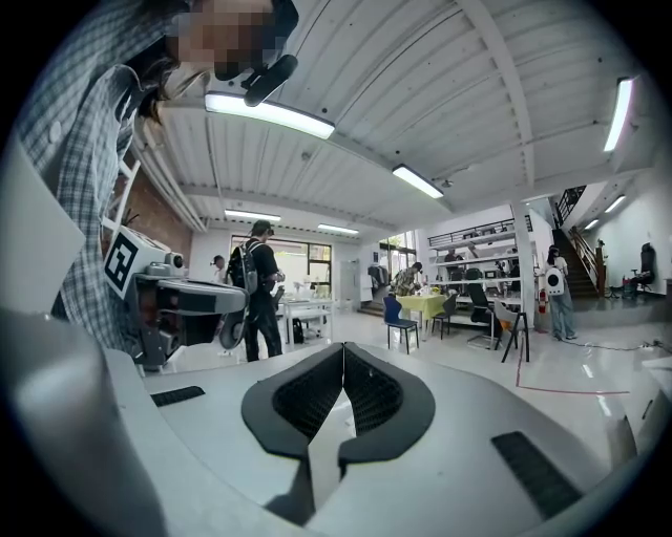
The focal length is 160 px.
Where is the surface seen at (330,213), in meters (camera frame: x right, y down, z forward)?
(-0.281, -1.318, 3.632)

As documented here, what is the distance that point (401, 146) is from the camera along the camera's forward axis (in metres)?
1.76

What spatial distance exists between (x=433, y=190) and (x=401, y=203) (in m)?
1.22

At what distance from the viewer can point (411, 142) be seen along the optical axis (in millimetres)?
1659

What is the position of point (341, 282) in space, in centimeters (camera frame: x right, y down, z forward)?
(-1.0, 44.4, 515.4)

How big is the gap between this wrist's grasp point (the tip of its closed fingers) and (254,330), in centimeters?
154.9

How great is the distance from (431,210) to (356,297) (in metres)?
3.50

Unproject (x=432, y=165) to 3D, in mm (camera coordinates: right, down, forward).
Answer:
(1412, -1637, 2042)

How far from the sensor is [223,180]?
2.26m

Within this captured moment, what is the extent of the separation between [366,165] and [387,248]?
3547 mm

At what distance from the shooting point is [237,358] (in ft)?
5.92

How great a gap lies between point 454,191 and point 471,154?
3.571 feet

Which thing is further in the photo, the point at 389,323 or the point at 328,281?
the point at 328,281

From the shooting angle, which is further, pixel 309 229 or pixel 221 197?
pixel 309 229

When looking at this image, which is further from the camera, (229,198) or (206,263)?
(206,263)

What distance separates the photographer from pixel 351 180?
261.1 cm

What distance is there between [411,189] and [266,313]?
315.4cm

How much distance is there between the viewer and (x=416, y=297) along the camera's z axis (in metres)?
2.70

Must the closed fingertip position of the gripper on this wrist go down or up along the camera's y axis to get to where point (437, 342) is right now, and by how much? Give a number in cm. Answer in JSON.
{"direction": "down", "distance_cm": 117.3}

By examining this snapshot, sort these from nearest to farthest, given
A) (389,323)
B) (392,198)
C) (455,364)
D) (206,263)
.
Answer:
(455,364) < (389,323) < (392,198) < (206,263)

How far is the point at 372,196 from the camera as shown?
312.0 centimetres

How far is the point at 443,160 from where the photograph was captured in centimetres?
190.0

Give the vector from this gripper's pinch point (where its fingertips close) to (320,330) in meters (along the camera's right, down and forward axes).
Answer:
(-0.416, 1.176, 2.915)

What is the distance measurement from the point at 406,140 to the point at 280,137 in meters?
1.61

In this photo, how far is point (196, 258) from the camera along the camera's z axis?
3.61 m

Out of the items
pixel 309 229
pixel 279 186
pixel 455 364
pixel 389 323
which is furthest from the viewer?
pixel 309 229

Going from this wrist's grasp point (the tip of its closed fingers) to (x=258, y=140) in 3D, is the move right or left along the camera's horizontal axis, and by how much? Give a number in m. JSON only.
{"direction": "left", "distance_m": 1.074}
